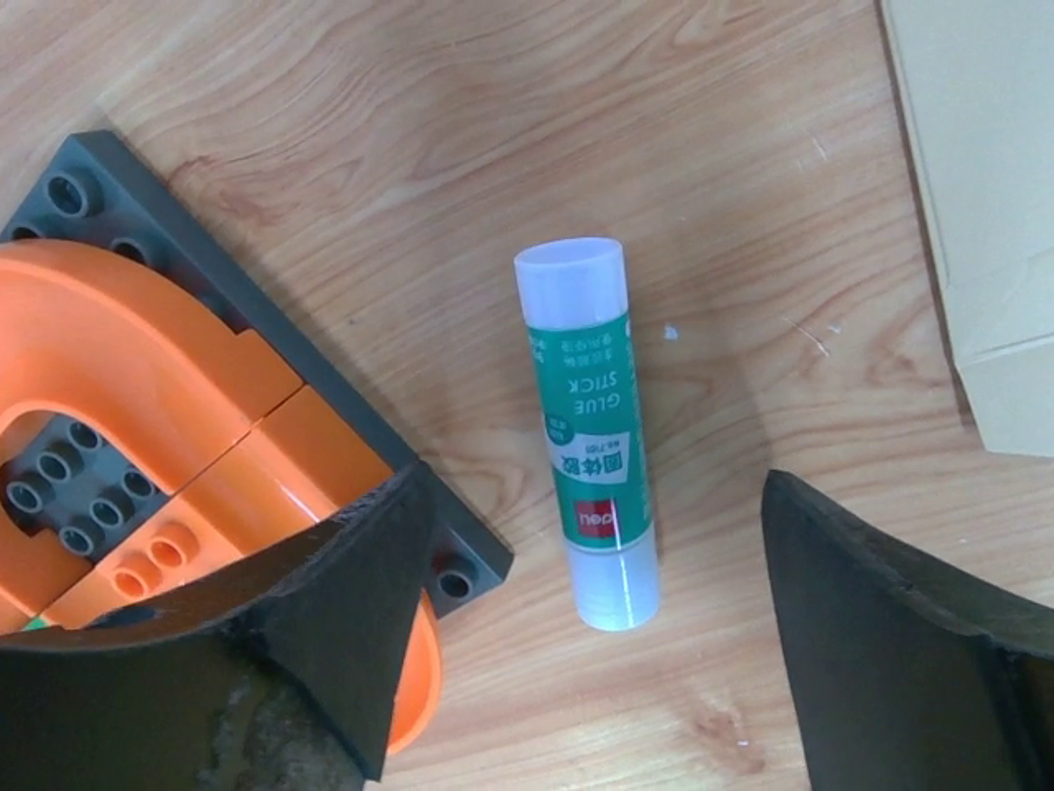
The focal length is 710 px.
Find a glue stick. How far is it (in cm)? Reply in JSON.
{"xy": [592, 434], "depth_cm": 13.6}
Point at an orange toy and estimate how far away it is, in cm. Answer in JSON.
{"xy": [74, 381], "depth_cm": 14.0}
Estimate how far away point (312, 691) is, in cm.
8.7
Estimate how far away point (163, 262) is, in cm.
14.3
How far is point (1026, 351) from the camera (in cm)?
13.0
